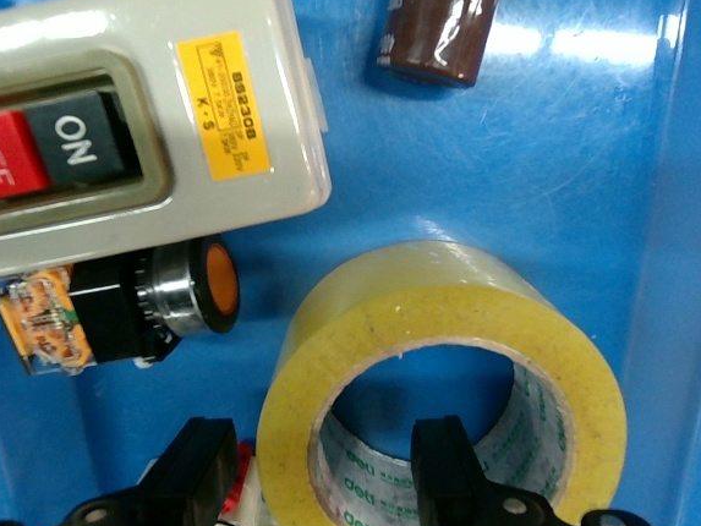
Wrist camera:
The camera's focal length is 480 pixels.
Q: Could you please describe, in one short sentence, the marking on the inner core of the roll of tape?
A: The pale inner core has green printed lettering repeated around it.
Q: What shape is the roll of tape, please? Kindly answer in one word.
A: Ring
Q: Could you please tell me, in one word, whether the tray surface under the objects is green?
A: No, blue.
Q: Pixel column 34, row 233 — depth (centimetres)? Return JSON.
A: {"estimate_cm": 11.4}
